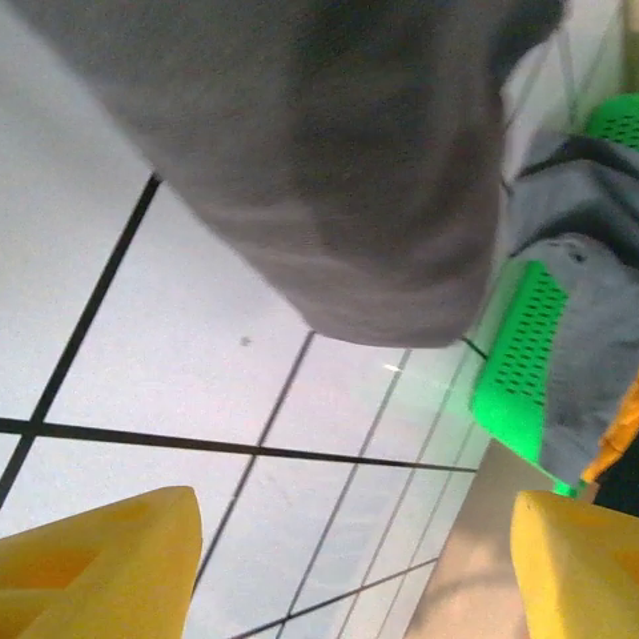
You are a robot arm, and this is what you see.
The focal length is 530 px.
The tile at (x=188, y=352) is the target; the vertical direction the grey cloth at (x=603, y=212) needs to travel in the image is down.
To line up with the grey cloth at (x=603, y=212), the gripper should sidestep right.
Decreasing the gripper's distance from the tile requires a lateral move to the left.
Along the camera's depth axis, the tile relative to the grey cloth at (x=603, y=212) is closer.
